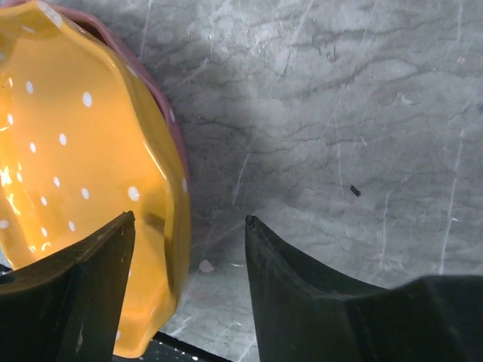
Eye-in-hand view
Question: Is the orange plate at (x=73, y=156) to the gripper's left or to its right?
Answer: left

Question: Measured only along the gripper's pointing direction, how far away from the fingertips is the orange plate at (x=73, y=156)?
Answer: 47mm

